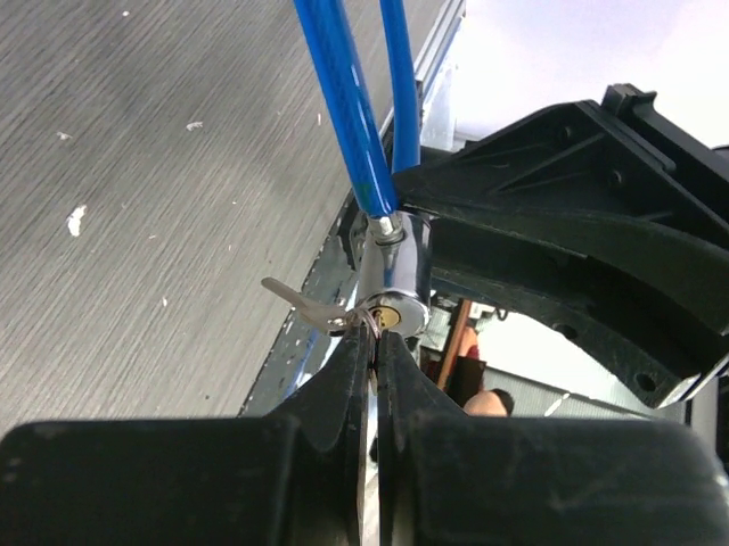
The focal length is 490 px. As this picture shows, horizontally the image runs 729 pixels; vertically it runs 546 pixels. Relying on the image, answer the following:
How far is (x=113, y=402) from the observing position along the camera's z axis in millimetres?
202

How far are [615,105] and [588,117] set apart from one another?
1.3 cm

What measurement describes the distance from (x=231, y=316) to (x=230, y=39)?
0.141 meters

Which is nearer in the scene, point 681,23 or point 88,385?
point 88,385

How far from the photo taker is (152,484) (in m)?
0.032

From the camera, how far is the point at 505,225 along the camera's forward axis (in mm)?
170

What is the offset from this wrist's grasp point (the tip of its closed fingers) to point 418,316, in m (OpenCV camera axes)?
(0.016, -0.005, 0.007)

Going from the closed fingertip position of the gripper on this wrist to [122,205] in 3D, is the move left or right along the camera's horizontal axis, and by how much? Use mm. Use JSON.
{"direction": "left", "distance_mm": 88}

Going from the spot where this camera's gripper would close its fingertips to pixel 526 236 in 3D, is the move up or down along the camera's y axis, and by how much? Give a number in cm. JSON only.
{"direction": "up", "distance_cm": 3.2}

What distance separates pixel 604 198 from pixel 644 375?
0.067 meters

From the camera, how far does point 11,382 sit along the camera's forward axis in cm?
15.5

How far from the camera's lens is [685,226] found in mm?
152

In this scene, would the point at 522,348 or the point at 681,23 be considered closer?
the point at 681,23

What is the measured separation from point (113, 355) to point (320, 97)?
19.5 cm

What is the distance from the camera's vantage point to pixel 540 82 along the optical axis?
67.9cm

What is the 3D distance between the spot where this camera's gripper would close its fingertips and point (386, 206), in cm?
4.1

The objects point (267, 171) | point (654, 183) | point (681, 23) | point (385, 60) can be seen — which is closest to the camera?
point (654, 183)

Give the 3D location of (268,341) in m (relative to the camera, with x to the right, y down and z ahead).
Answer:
(-0.064, 0.046, 0.332)

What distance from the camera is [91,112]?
6.13 inches

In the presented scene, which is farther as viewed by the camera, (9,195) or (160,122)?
(160,122)

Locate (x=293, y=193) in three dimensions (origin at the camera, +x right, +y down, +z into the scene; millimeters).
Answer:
(-44, -49, 309)

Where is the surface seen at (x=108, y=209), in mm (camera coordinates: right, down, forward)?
(-89, -22, 173)

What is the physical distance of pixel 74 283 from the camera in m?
0.168

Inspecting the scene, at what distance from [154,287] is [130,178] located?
0.049m

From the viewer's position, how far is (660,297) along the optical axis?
0.172 meters

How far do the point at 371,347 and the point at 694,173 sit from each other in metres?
0.127

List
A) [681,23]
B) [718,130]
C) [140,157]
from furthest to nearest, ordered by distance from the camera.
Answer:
[718,130] → [681,23] → [140,157]
